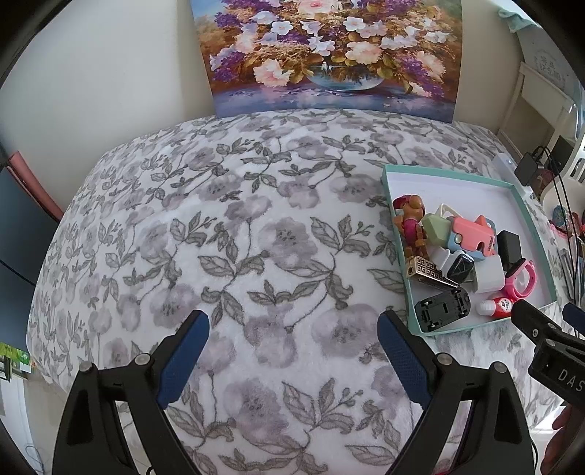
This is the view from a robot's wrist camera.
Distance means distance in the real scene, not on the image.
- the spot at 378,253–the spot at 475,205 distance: 0.21 meters
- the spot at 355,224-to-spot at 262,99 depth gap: 0.15 meters
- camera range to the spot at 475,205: 0.27 meters
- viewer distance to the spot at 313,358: 0.21 meters
